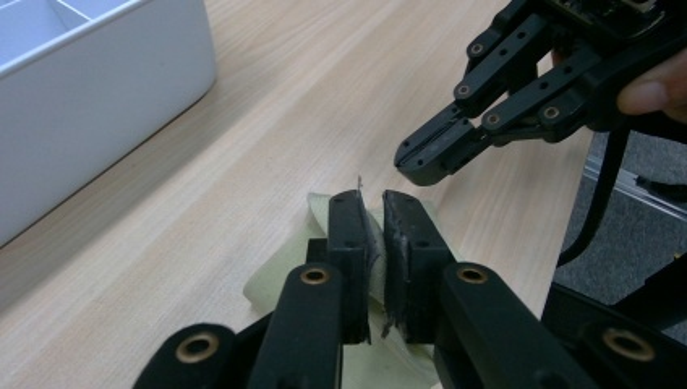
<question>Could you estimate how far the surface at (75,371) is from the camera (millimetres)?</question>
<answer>150 mm.</answer>
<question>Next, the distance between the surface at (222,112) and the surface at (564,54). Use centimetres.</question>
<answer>19.7 cm.</answer>
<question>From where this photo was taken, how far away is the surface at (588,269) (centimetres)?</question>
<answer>92.0 cm.</answer>
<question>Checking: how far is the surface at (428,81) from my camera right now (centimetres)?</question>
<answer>27.3 cm.</answer>
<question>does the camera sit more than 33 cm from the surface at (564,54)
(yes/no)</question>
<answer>No.</answer>
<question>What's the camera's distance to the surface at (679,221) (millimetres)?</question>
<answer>1035 mm.</answer>
